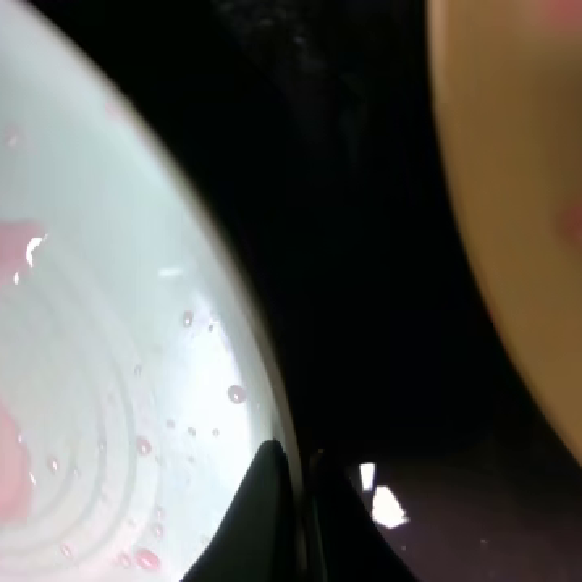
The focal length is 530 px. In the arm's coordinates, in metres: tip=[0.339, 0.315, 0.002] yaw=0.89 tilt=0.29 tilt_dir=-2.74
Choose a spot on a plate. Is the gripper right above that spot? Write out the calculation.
Plate: pixel (36, 413)
Going straight down, the gripper lands at: (286, 468)
Offset right in the image ≈ -0.057 m
Offset up in the image ≈ 0.002 m
Image right, in the arm's axes = (cos(yaw), sin(yaw)) = (cos(0.89), sin(0.89)) = (0.629, 0.777)
Image up, in the arm's axes = (-sin(yaw), cos(yaw)) = (-0.777, 0.629)
Move = offset right × image right + offset up × image up = -0.057 × (0.629, 0.777) + 0.002 × (-0.777, 0.629) = (-0.037, -0.043) m
Goal = tip + move = (0.339, 0.315) + (-0.037, -0.043) = (0.302, 0.272) m
Length of the move = √((-0.037)² + (-0.043)²) = 0.057 m
Lined up (within 0.02 m)? 0.057 ≥ 0.02, so no
